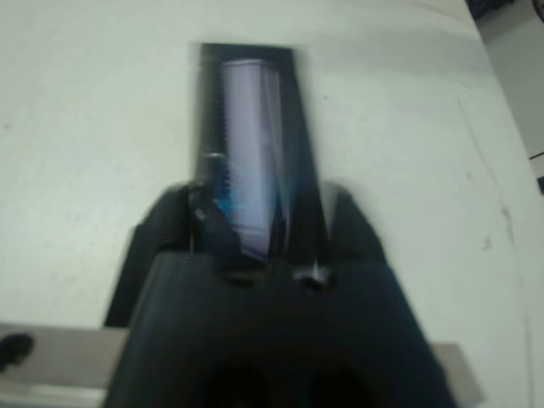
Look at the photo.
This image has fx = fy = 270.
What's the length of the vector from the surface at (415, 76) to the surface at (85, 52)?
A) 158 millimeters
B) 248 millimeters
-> B)
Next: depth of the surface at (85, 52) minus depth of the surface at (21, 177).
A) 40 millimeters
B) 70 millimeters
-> A)
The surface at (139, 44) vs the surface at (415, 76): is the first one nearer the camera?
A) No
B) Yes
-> B)
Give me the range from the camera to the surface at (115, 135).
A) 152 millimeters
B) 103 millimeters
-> A)
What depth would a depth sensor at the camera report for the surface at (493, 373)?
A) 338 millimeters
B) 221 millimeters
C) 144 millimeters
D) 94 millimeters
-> C)
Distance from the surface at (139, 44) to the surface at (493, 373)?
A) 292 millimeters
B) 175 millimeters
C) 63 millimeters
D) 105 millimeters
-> A)
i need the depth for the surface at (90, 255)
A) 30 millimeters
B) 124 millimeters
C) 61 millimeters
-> B)
